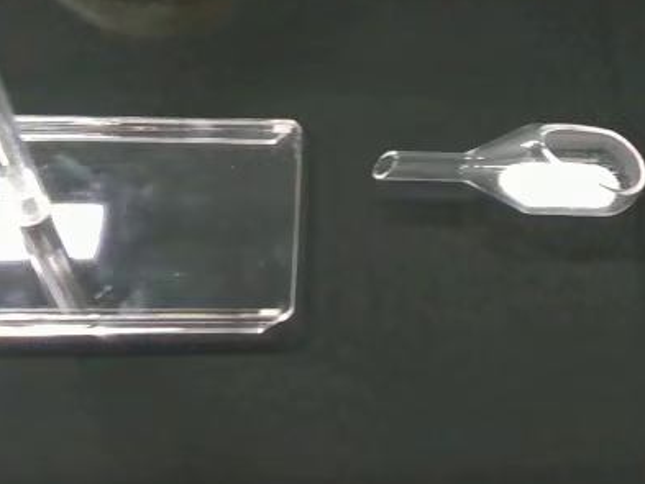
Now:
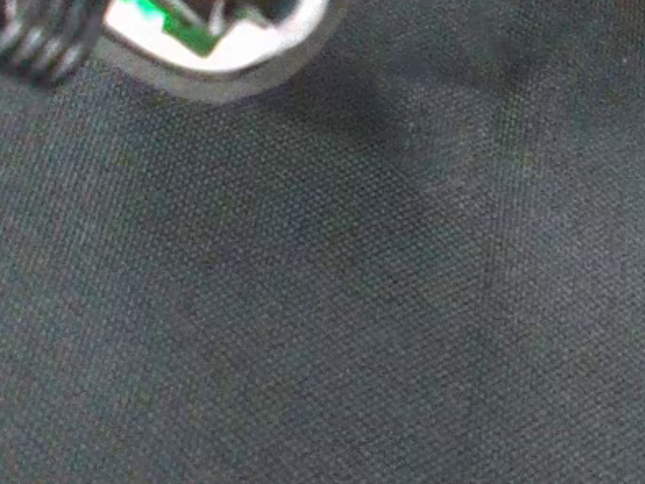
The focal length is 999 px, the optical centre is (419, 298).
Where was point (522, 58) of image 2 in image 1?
out of view
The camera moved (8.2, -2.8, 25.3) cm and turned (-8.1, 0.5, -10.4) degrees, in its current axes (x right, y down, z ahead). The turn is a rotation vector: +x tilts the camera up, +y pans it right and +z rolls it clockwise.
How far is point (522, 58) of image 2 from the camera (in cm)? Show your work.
In image 1: out of view, so can't triangulate
Depth by eye ≈ 13.6 cm
